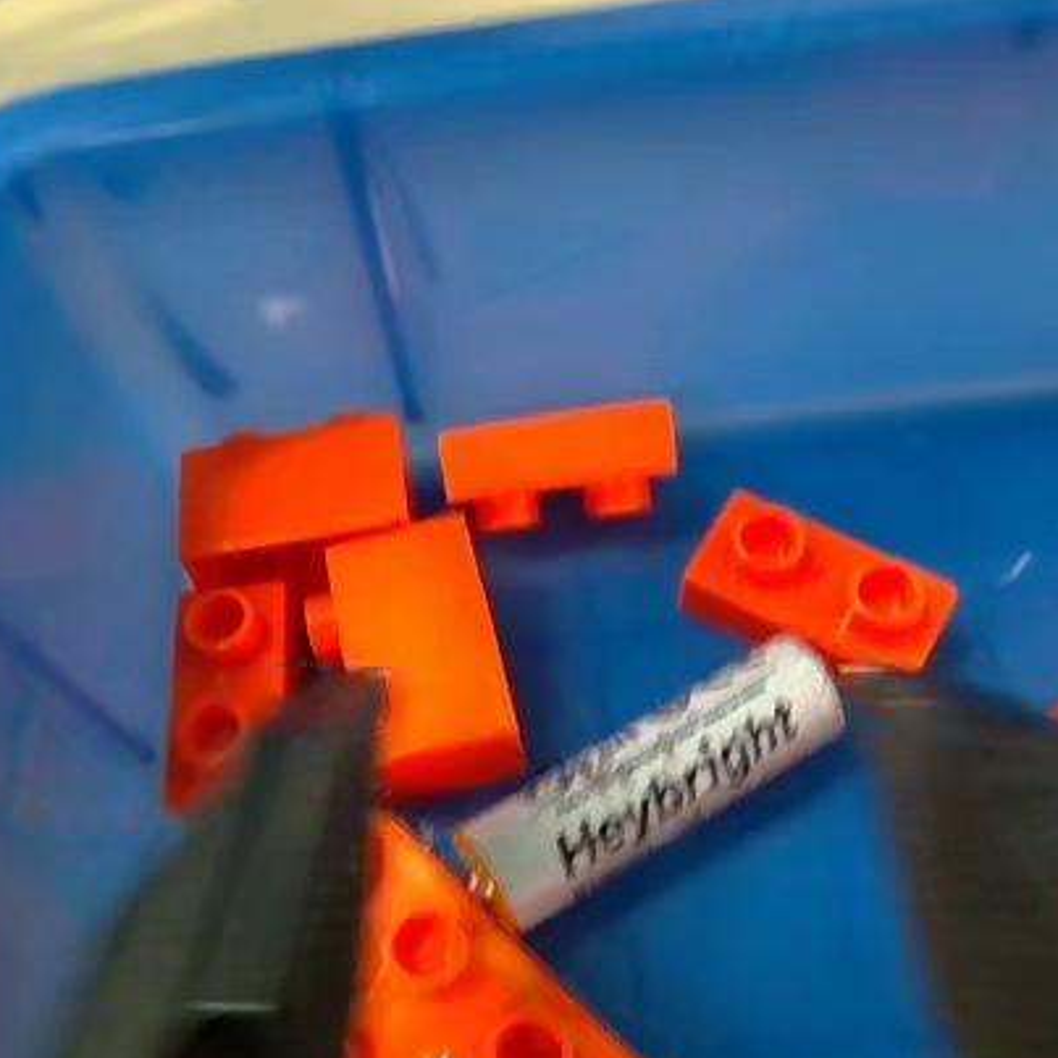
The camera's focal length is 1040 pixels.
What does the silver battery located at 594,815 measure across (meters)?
roughly 0.014 m
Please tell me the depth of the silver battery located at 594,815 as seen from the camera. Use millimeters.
The camera is 125 mm from the silver battery located at 594,815.
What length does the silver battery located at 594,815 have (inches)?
Somewhere around 2.0 in.
